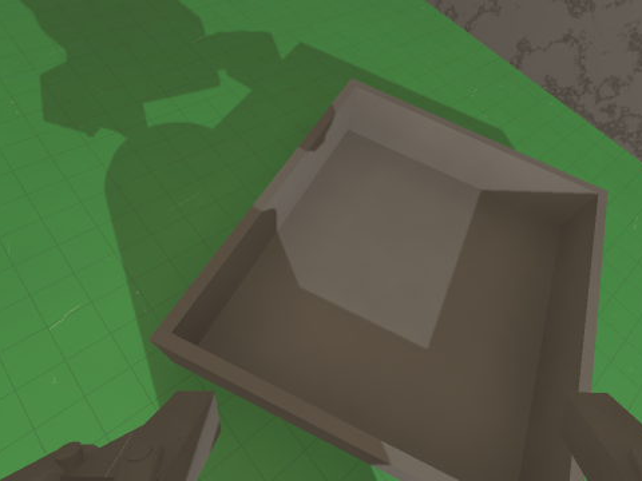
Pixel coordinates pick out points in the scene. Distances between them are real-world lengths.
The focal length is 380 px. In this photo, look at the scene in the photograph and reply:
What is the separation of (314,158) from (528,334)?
0.538 feet

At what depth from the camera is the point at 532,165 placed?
225 millimetres

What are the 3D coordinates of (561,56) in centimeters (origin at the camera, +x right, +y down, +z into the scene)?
(28.5, -21.8, 42.1)

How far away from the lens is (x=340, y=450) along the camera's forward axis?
0.176 m

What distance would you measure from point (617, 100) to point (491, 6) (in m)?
0.193

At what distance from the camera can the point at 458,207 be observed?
0.250 meters

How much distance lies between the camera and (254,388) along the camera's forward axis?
15.0 cm

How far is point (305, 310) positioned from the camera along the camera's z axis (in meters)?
0.206

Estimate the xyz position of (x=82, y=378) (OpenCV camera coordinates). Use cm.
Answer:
(-10.8, 6.3, 18.6)

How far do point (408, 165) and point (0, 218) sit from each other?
0.242m

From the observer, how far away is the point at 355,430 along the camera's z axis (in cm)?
14.4

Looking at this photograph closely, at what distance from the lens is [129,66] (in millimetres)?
294

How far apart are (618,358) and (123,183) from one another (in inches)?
12.34

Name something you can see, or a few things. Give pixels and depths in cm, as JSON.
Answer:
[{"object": "tray", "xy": [407, 297], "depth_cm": 21.4}]

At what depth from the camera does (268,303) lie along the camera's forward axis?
0.678 ft
